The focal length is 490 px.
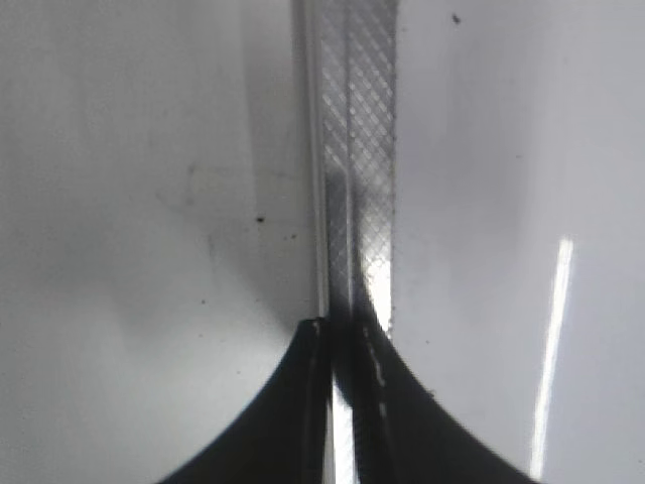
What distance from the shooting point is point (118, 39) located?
0.098 m

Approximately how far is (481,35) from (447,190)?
34 mm

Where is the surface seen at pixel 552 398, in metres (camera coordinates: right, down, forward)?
(0.066, 0.050, 0.143)

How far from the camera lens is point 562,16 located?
0.347 feet

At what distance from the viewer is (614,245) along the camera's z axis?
127 millimetres

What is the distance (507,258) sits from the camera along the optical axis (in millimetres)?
126

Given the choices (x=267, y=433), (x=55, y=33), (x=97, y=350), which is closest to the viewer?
(x=267, y=433)

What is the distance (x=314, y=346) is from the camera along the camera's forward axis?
101 mm

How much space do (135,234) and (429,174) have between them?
0.067 m

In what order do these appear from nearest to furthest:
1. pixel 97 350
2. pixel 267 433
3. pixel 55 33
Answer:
pixel 267 433
pixel 55 33
pixel 97 350

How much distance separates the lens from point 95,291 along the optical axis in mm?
113

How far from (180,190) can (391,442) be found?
0.068 metres

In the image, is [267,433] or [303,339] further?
[303,339]

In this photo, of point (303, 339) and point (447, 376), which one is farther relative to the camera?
point (447, 376)

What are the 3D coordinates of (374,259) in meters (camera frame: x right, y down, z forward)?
(0.012, 0.008, 0.115)

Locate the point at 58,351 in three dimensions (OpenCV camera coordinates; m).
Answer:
(-0.061, 0.029, 0.116)

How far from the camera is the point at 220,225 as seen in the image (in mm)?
113

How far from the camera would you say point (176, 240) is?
0.370ft

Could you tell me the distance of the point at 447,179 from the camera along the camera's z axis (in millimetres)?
116

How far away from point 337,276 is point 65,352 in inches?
2.58

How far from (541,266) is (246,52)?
8.9 cm
